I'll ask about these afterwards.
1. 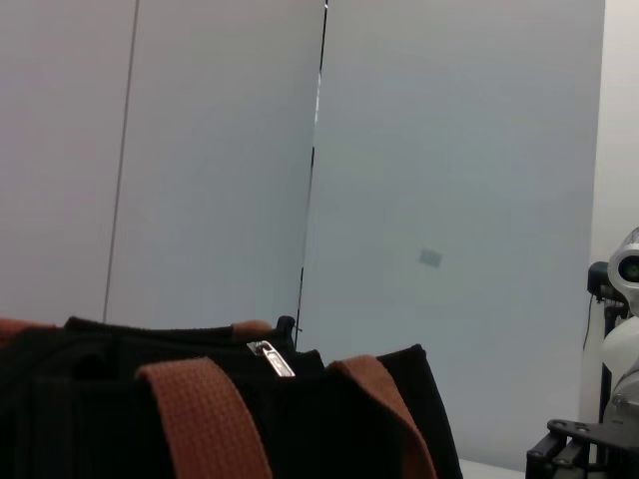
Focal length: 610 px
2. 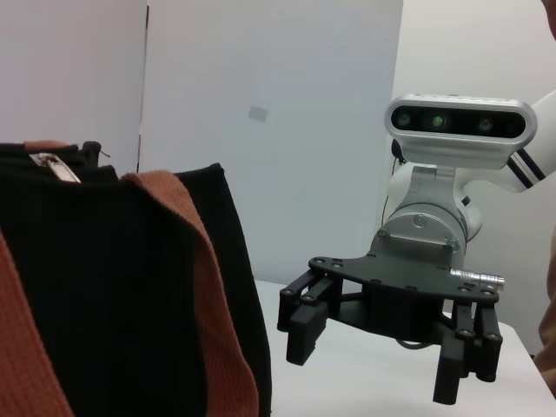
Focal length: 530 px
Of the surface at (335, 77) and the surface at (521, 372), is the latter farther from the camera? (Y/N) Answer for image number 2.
N.
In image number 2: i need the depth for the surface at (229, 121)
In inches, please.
33.4 inches.
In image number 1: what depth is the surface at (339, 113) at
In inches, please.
36.9 inches.
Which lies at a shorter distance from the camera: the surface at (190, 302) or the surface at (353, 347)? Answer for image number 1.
The surface at (190, 302).
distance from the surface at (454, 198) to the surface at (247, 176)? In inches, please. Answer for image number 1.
11.5 inches.
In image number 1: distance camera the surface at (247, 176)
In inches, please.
31.1 inches.
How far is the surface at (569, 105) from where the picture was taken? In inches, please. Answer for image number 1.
31.6 inches.
